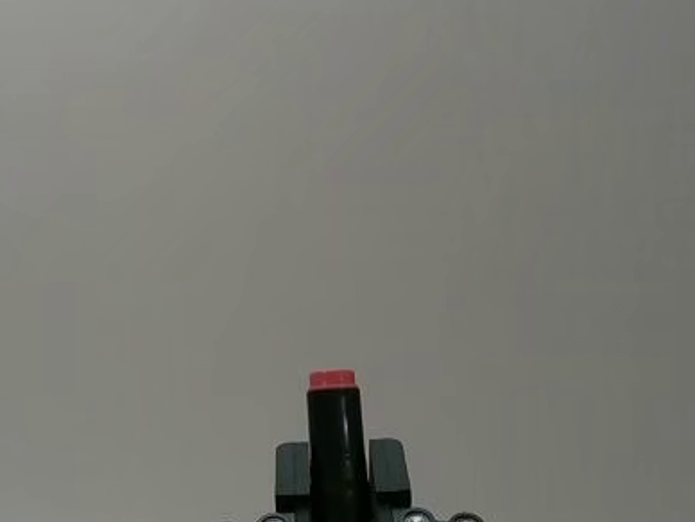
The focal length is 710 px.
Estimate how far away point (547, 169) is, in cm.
33.2
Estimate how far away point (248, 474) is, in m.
0.421
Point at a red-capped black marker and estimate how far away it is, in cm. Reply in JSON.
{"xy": [339, 485], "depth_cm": 14.6}
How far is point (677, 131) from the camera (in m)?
0.307
